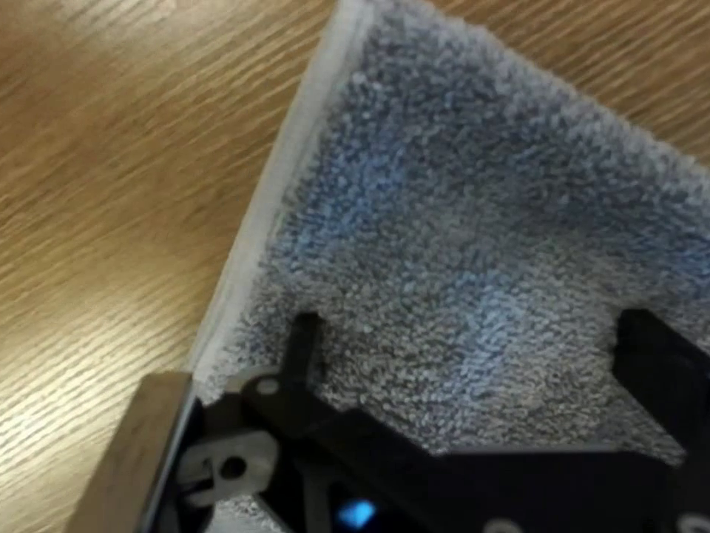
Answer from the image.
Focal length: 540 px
Taking depth into account, what's the distance between the surface at x=473, y=422 and the surface at x=458, y=357? A rough figure will do.
Answer: Roughly 22 mm.
Tell me the distance from the viewpoint to the surface at x=473, y=422. A rough figure will do.
Answer: Roughly 160 mm.
What is the depth value of the surface at x=143, y=224? A rough figure will do.
Answer: Roughly 152 mm.
Report the depth value at the surface at x=379, y=448. A rough figure will do.
Answer: Roughly 87 mm.
